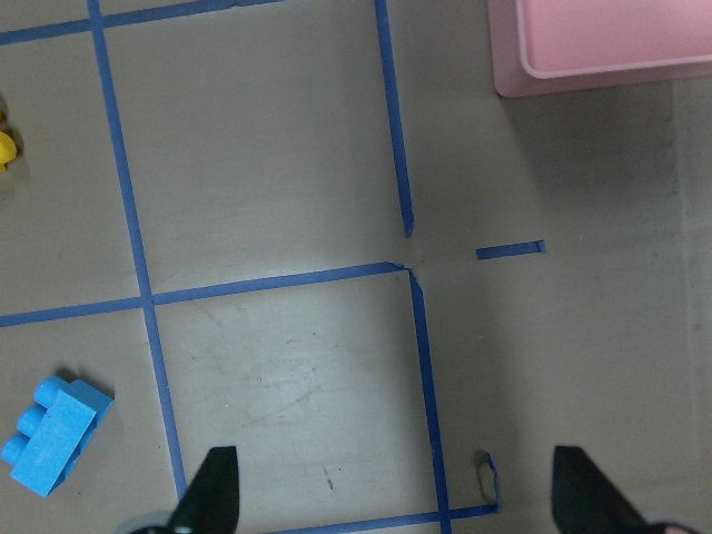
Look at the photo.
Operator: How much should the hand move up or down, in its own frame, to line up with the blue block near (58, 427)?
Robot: 11.1 cm down
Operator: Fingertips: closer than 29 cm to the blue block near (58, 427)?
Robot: No
